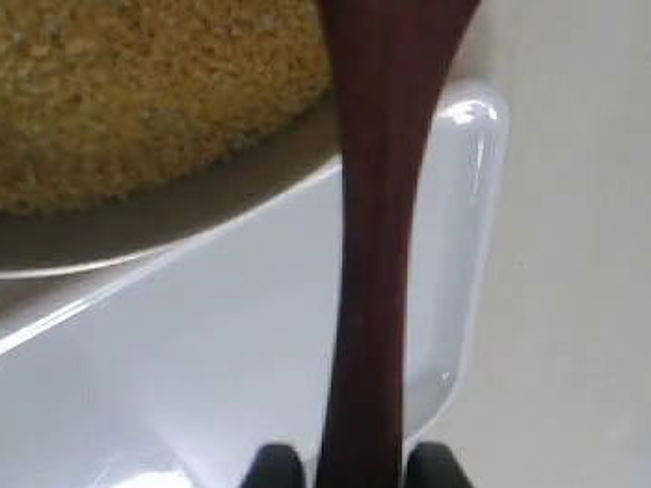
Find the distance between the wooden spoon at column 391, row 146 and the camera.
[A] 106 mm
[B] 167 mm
[A]
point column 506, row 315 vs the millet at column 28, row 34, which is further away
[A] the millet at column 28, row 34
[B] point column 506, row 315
[B]
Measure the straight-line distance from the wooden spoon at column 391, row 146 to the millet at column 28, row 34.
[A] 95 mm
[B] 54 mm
[B]
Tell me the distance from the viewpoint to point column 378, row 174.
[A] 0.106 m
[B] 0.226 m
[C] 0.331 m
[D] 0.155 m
[A]
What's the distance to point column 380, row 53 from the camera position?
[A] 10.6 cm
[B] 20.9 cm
[A]
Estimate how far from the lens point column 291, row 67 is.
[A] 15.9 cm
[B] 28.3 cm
[A]
